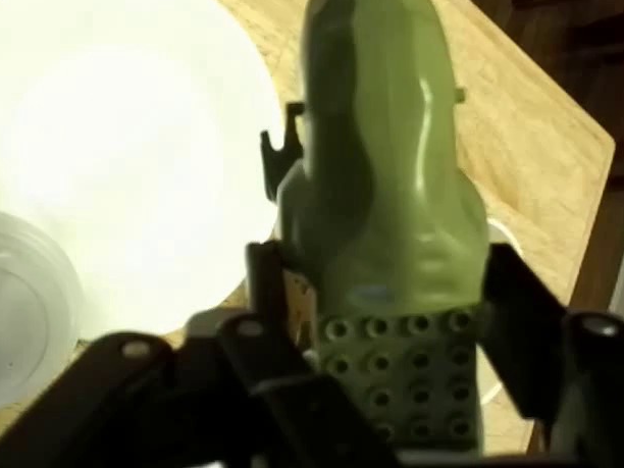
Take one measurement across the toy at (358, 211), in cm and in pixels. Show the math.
Physical span ≈ 4.1 cm
Edge pixels: (277, 227), (476, 189)
Span in pixels = √((476 - 277)² + (227 - 189)²) = 203 px
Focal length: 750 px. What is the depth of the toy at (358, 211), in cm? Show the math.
Depth = focal length × physical span / span in pixels = 750 × 4.1 / 203 = 15.1 cm
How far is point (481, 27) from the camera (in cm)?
49.6
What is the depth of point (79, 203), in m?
0.34
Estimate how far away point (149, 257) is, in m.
0.36
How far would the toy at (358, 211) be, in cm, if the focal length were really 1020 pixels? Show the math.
Depth = focal length × physical span / span in pixels = 1020 × 4.1 / 203 = 20.6 cm
